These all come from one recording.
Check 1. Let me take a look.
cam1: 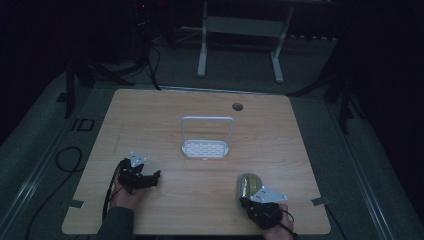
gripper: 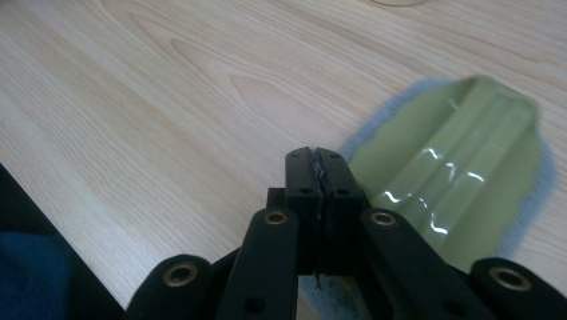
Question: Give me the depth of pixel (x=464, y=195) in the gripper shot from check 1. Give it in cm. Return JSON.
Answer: {"estimate_cm": 11.8}

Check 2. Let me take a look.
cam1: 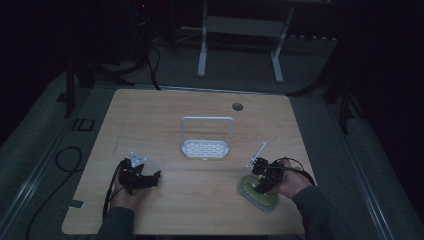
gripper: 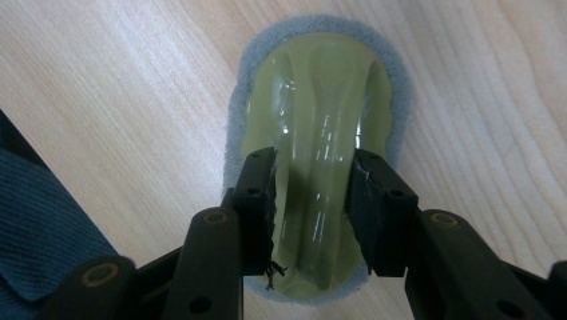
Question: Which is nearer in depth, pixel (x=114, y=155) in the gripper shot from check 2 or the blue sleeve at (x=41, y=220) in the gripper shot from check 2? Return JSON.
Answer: {"estimate": "pixel (x=114, y=155) in the gripper shot from check 2"}

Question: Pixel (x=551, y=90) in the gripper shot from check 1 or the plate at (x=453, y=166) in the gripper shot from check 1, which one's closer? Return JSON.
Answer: {"estimate": "plate at (x=453, y=166) in the gripper shot from check 1"}

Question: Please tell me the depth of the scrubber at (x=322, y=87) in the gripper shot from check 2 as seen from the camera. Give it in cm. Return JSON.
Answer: {"estimate_cm": 8.8}

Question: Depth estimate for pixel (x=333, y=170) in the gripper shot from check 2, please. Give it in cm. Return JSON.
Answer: {"estimate_cm": 9.1}

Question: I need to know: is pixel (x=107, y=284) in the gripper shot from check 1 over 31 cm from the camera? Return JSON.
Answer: {"estimate": false}

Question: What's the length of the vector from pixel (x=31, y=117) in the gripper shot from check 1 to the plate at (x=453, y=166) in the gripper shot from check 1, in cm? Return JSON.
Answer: {"estimate_cm": 24.0}

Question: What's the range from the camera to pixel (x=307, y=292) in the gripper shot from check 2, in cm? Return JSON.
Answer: {"estimate_cm": 9.9}

